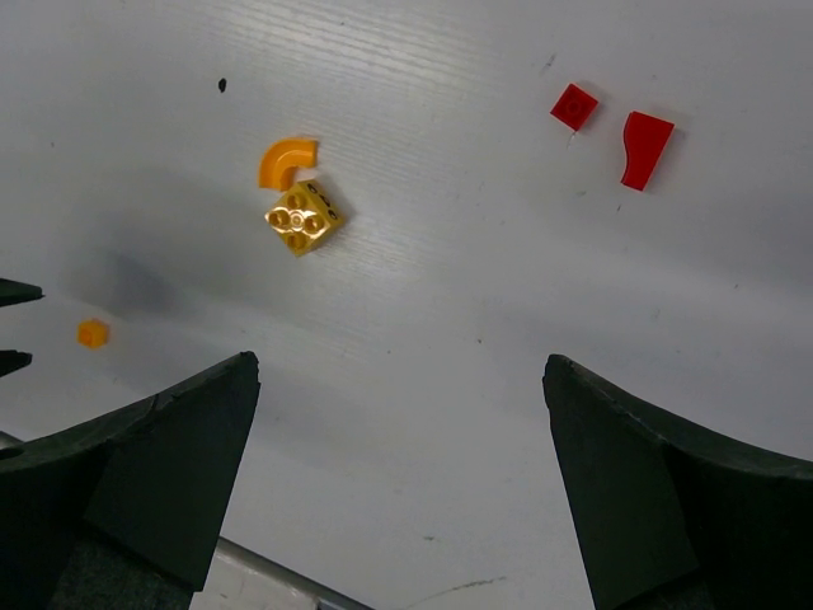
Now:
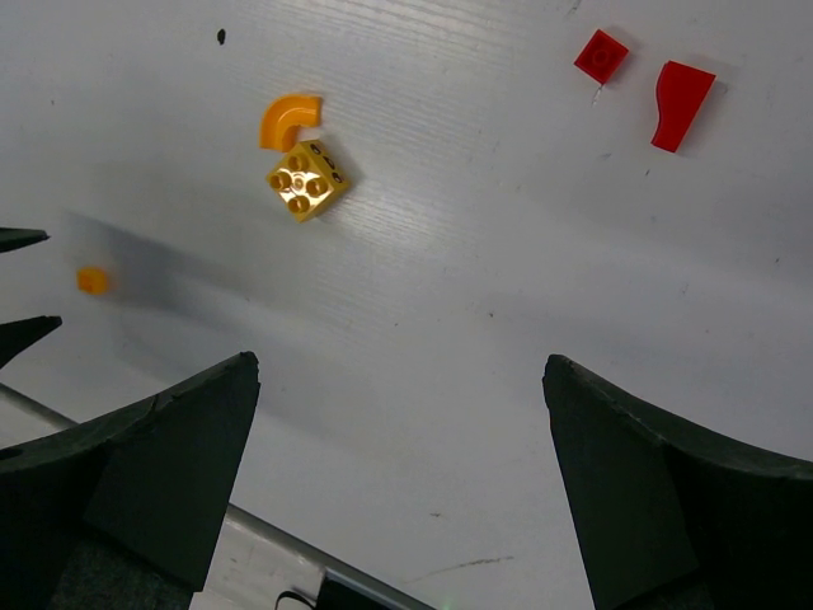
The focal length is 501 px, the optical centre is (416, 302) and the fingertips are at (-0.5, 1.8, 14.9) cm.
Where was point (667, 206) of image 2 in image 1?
[637, 238]
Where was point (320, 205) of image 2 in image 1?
[317, 240]
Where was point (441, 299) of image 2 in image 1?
[432, 326]
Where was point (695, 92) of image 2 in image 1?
[657, 138]
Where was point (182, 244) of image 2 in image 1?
[180, 281]
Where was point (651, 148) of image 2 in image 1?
[621, 186]
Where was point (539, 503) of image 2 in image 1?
[531, 521]
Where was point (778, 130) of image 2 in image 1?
[730, 171]
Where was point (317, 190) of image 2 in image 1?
[314, 226]
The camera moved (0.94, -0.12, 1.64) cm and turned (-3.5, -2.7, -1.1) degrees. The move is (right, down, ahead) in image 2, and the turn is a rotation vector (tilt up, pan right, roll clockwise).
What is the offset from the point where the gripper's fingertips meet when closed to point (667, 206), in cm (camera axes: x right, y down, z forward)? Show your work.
Match in image 1: (637, 238)
Lens distortion: small
Without the rotation = (637, 238) rotated by (3.5, 2.7, 1.1) degrees = (670, 209)
Disparity in x = 670 - 667 = 3 px, too small to triangulate
Estimated depth ~ 22.9 cm
Right of the camera = (x - centre x) * depth / focal length = (667 - 416) * 22.9 / 501 = 11.5 cm
Down from the camera = (y - centre y) * depth / focal length = (206 - 302) * 22.9 / 501 = -4.4 cm
From the fingertips = (right, down, depth) - fingertips = (11.5, -4.4, 22.9) - (-0.5, 1.8, 14.9) = (12.0, -6.2, 8.0) cm
Between the fingers? no
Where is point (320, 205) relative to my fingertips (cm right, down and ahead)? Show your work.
Match in image 1: (317, 240)
Lens distortion: small
Without the rotation = (317, 240) rotated by (3.5, 2.7, 1.1) degrees = (342, 208)
Disparity in x = 342 - 320 = 22 px
Pixels from centre = 342 - 416 = -74 px
Depth = (focal length * move right - pixels from centre * move ahead) / disparity = (501 * 0.94 - (-74) * 1.64) / 22 = (470.94 - (-121.36)) / 22 = 592.3 / 22 = 26.9 cm
Right of the camera = (x - centre x) * depth / focal length = (320 - 416) * 26.9 / 501 = -5.2 cm
Down from the camera = (y - centre y) * depth / focal length = (205 - 302) * 26.9 / 501 = -5.2 cm
From the fingertips = (right, down, depth) - fingertips = (-5.2, -5.2, 26.9) - (-0.5, 1.8, 14.9) = (-4.7, -7.0, 12.0) cm
Between the fingers? no
